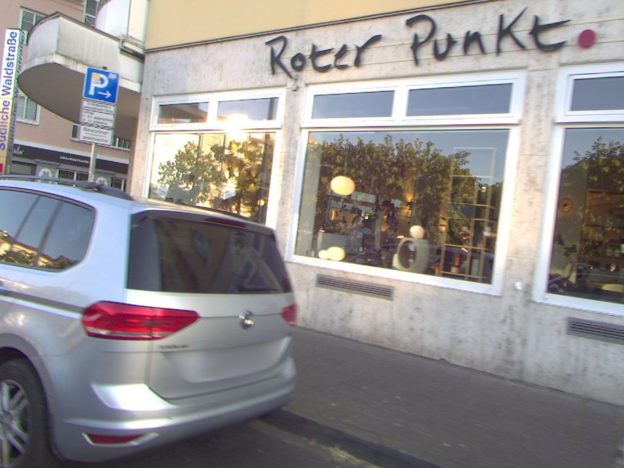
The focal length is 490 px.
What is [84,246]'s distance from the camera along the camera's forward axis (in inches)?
109

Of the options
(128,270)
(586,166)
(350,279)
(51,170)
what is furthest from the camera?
(51,170)

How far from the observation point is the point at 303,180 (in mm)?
7353

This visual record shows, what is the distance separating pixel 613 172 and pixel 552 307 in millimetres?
9569

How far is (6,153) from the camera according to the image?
15.7m

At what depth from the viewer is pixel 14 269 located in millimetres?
2968

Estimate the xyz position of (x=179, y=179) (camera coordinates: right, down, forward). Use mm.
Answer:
(-2672, -1065, 10252)

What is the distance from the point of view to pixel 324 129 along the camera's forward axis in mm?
7216

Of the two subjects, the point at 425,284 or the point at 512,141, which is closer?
the point at 512,141

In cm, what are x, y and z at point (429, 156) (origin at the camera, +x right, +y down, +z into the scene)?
(267, -169, 1087)

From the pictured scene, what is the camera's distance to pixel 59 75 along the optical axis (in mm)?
9425

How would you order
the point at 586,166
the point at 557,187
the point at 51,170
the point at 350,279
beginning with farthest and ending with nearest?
the point at 51,170 → the point at 586,166 → the point at 350,279 → the point at 557,187

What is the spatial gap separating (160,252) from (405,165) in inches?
496

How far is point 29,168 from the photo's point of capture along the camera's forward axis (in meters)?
24.5

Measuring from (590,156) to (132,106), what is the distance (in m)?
9.82

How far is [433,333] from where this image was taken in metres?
5.94

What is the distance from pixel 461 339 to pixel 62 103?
10675 mm

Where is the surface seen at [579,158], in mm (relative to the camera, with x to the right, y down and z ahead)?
(5694, -1559, 9917)

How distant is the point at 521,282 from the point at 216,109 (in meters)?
5.77

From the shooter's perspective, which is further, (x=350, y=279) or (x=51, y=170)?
(x=51, y=170)

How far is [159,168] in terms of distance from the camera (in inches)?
384

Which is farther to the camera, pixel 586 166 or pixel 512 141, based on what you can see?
pixel 586 166

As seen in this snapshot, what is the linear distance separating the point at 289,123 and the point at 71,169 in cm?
2108
